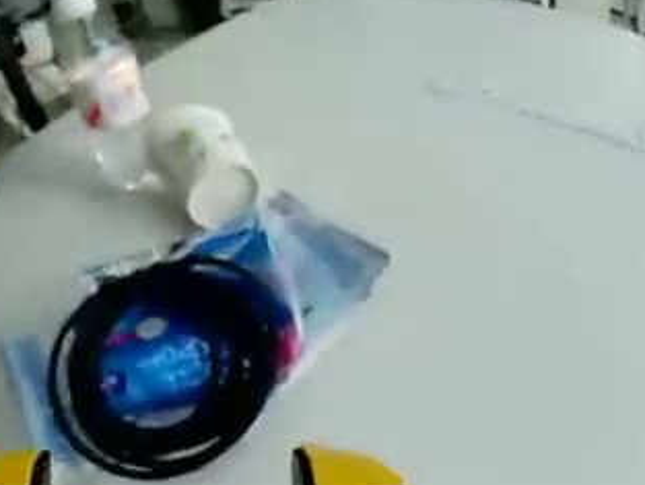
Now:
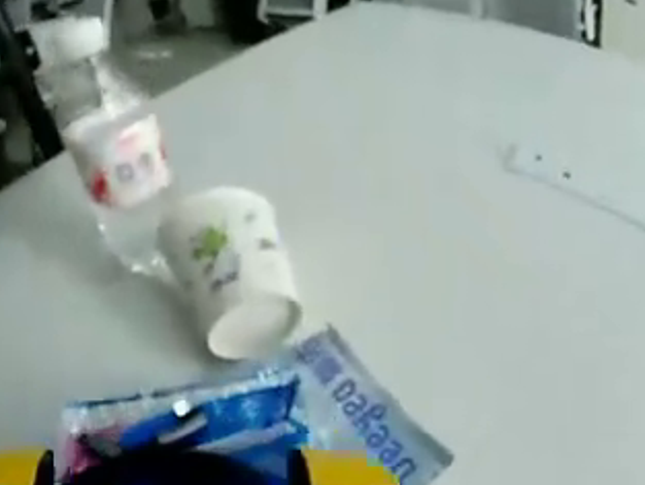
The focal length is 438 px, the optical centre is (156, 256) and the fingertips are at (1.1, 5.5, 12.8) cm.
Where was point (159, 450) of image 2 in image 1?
[161, 267]
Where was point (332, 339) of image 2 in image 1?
[285, 197]
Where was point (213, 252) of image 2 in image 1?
[186, 144]
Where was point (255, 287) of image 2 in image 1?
[219, 160]
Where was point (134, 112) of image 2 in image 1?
[120, 54]
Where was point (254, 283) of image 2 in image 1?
[218, 157]
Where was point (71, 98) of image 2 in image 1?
[68, 49]
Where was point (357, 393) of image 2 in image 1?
[305, 225]
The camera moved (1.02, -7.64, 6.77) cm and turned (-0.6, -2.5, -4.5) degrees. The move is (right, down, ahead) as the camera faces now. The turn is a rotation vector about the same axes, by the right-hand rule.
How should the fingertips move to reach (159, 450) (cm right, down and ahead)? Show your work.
In image 1: (161, 267)
Lens distortion: too large to triangulate
Estimated depth ≈ 17.2 cm
Right of the camera ≈ 0.2 cm
Down from the camera ≈ 8.2 cm
From the fingertips = (right, down, depth) - fingertips = (0.2, 8.2, 17.2) - (1.1, 5.5, 12.8) = (-0.9, 2.7, 4.4) cm
Between the fingers? no
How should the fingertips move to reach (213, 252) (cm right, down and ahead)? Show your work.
In image 1: (186, 144)
Lens distortion: small
Without the rotation = (186, 144) rotated by (0.6, 2.5, 4.5) degrees = (214, 142)
Parallax in y = 142 - 252 = -110 px
Pixels from centre = 142 - 256 = -114 px
Depth = (focal length · move down - pixels from centre · move ahead) / parallax = (438 · (-7.64) - (-114) · 6.77) / (-110) = (-3346.32 - (-771.78)) / (-110) = -2574.54 / (-110) = 23.4 cm
Right of the camera = (x - centre x) · depth / focal length = (213 - 156) · 23.4 / 438 = 3.0 cm
Down from the camera = (y - centre y) · depth / focal length = (252 - 256) · 23.4 / 438 = -0.2 cm
From the fingertips = (right, down, depth) - fingertips = (3.0, -0.2, 23.4) - (1.1, 5.5, 12.8) = (1.9, -5.7, 10.6) cm
Between the fingers? no
